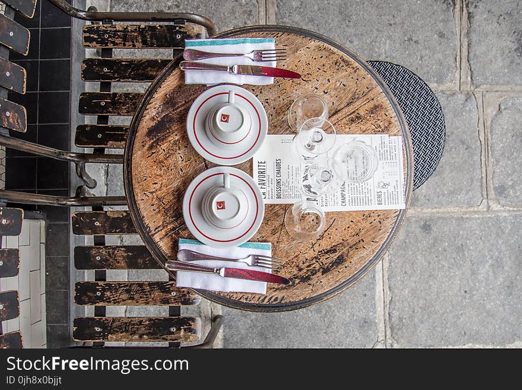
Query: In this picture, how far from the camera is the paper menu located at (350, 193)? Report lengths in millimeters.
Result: ~1196 millimeters
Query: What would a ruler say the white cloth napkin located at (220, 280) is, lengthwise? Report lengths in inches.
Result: ~6.9 inches
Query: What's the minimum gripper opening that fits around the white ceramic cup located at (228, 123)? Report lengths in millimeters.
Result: ~82 millimeters
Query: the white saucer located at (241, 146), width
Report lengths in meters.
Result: ~0.155 meters
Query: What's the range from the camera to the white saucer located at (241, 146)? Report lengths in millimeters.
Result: ~1155 millimeters
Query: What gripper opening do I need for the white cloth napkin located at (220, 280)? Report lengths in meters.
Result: ~0.082 meters
